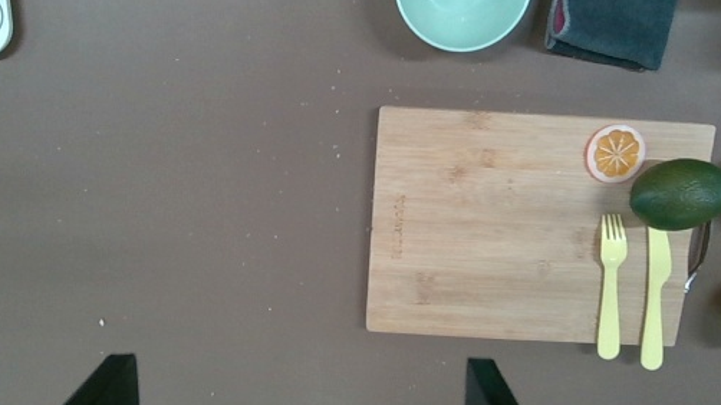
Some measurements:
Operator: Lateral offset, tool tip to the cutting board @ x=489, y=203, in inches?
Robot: right by 6.3 in
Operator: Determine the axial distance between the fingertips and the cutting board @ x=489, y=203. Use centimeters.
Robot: 39.1 cm
